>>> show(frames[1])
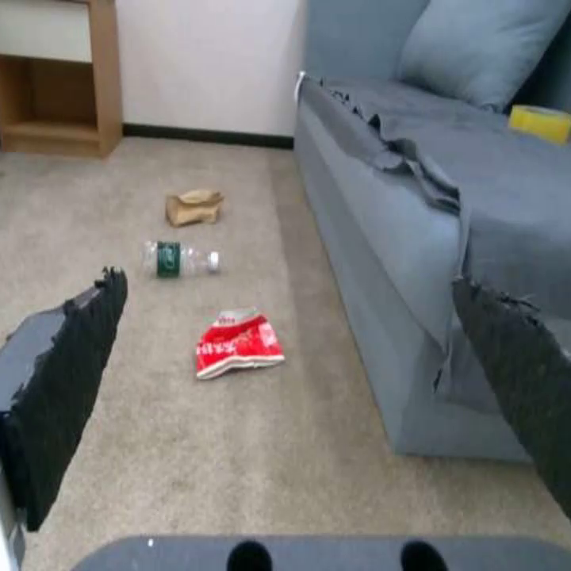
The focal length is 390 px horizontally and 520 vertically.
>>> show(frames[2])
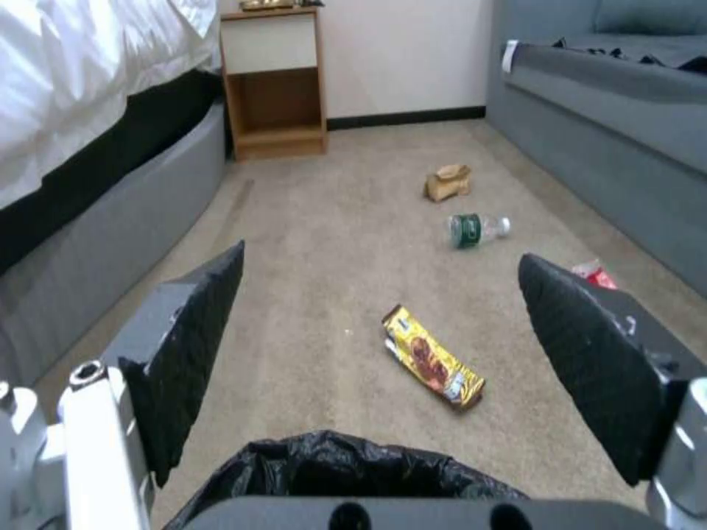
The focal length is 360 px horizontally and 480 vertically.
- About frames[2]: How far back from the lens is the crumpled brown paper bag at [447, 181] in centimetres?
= 115.6
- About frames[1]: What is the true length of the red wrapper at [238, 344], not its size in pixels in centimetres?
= 15.7
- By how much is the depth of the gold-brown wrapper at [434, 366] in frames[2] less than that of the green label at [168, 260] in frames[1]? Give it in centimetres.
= 28.2
